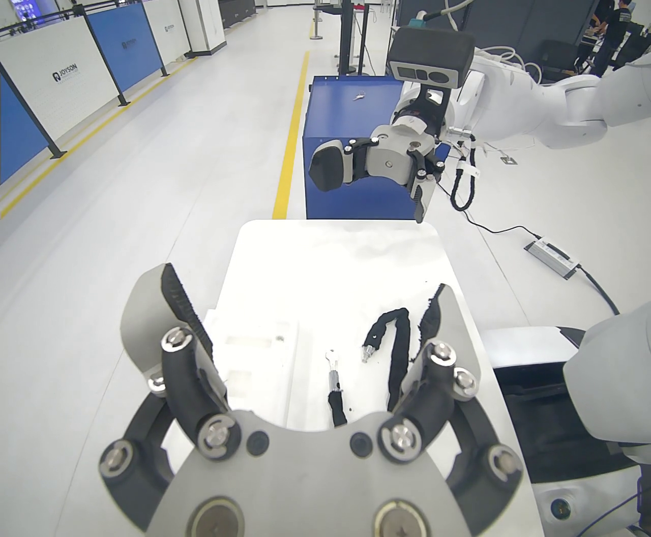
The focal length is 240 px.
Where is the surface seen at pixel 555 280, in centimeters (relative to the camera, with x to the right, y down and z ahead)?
(142.5, 4.4, 133.9)

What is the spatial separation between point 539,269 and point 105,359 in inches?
94.72

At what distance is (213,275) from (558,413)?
5.085 feet

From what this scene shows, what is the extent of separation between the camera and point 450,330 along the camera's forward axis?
0.096 meters

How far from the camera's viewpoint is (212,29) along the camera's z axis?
4.534 metres

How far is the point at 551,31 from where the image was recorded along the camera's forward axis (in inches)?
100.57

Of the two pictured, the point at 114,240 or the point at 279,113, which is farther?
the point at 279,113

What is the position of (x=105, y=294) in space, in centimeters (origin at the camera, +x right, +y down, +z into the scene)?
(-116.6, 11.8, 133.1)

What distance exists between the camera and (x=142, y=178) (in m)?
2.049

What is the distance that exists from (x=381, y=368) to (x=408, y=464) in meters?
0.473

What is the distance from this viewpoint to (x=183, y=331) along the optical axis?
8.6 cm

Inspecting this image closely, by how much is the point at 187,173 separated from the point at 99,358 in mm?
1601

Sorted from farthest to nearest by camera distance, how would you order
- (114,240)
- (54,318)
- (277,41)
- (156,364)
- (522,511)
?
1. (277,41)
2. (114,240)
3. (54,318)
4. (522,511)
5. (156,364)

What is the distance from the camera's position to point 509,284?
1334 millimetres

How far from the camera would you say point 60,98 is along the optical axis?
92.73 inches

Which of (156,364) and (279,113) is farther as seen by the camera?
(279,113)

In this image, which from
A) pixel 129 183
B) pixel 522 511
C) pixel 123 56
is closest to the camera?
pixel 522 511

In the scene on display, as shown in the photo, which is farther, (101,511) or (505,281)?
(505,281)

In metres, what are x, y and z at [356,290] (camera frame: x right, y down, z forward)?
(0.112, 0.043, 0.604)

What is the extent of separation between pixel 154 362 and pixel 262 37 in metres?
7.803

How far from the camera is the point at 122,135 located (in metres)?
2.618

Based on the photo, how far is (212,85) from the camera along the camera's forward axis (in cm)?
353.0

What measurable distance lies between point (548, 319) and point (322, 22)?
8.186 metres
